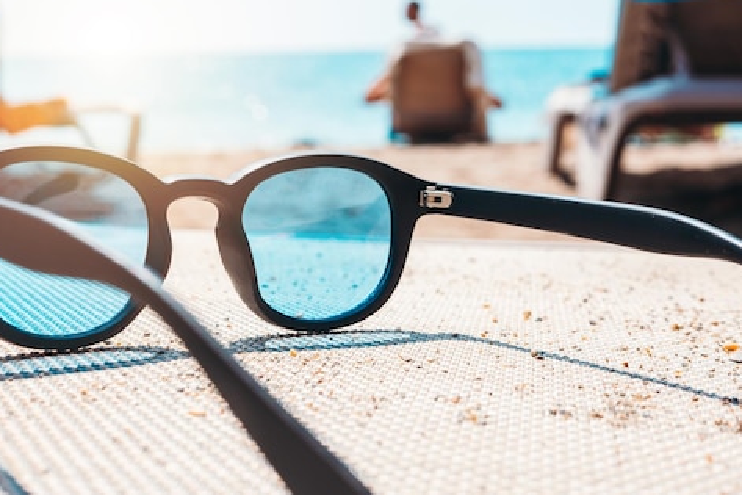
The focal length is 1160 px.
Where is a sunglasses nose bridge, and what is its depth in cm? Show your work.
Position in the image: (198, 190)
Edge pixels: (168, 187), (227, 193)
Size in the image = √((227 − 168)² + (193 − 187)²) = 59 px
True size ≈ 1.6 cm
Depth = focal length × true size ÷ size in the image = 1160 × 1.6 ÷ 59 = 31.5 cm
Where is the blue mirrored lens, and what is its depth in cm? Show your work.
Position in the image: (57, 290)
Edge pixels: (35, 334), (93, 168)
Size in the image = √((93 − 35)² + (334 − 168)²) = 176 px
True size ≈ 4.7 cm
Depth = focal length × true size ÷ size in the image = 1160 × 4.7 ÷ 176 = 31.0 cm
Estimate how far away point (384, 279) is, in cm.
32.0
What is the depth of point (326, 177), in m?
0.324
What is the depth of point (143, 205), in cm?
31.4
